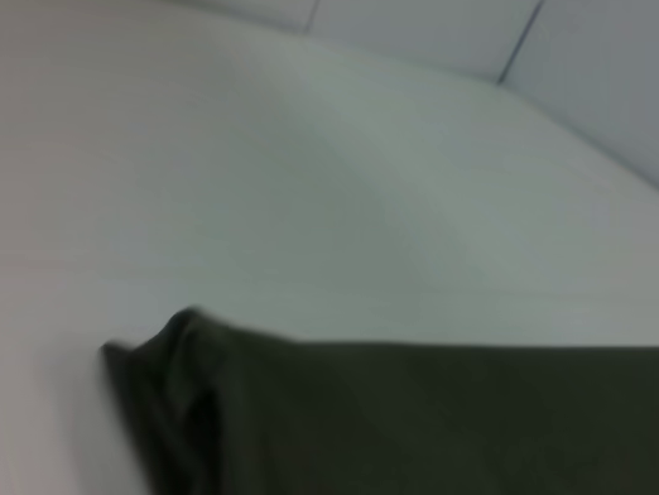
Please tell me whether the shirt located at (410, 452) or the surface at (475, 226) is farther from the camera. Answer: the surface at (475, 226)
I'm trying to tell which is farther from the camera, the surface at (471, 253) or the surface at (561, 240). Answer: the surface at (561, 240)
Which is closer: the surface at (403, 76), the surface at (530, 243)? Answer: the surface at (530, 243)
